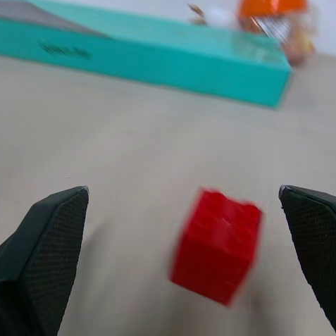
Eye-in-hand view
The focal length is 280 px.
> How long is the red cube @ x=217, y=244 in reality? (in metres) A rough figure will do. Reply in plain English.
From one end to the other, the red cube @ x=217, y=244 is roughly 0.04 m.
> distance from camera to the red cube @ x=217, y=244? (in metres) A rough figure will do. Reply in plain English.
From the viewpoint of this photo, the red cube @ x=217, y=244 is 0.10 m away.
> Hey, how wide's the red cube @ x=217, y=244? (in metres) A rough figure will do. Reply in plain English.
In reality, the red cube @ x=217, y=244 is 0.03 m wide.
